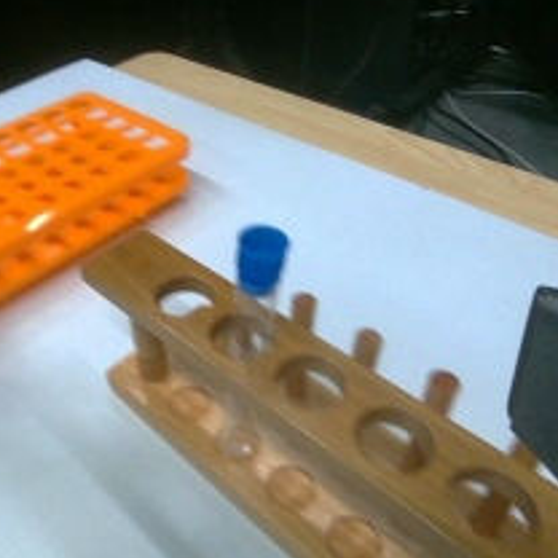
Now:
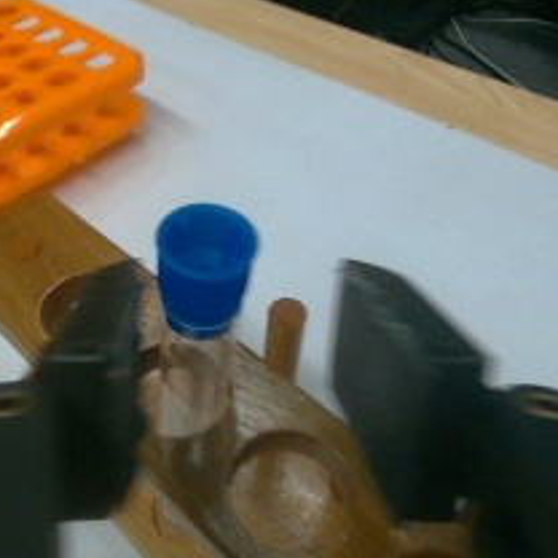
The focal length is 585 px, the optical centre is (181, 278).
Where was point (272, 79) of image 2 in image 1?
[284, 152]
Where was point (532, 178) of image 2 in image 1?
[486, 224]
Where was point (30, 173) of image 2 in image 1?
[107, 224]
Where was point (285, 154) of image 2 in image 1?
[297, 209]
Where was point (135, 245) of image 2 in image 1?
hidden
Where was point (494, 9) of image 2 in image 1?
[484, 82]
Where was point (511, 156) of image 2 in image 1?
[470, 209]
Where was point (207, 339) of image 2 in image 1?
[262, 296]
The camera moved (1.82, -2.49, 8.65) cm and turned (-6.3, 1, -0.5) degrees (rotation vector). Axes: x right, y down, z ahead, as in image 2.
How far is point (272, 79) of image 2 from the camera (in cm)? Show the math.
In image 1: (284, 152)
Lens distortion: small
With the camera's turn undone = (284, 152) rotated by (6.3, -1, 0.5) degrees = (278, 84)
Shift in x = 278 - 272 = 6 px, too small to triangulate
Depth ≈ 35.7 cm
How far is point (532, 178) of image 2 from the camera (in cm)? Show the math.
In image 1: (486, 224)
Lens distortion: small
With the camera's turn undone = (486, 224) rotated by (6.3, -1, 0.5) degrees = (479, 162)
Shift in x = 479 - 532 = -53 px
Pixels from centre = 479 - 181 = 298 px
Depth = (focal length · move right - pixels from centre · move ahead) / shift = (585 · 1.82 - 298 · 8.65) / (-53) = (1064.7 - 2577.7) / (-53) = -1513 / (-53) = 28.5 cm
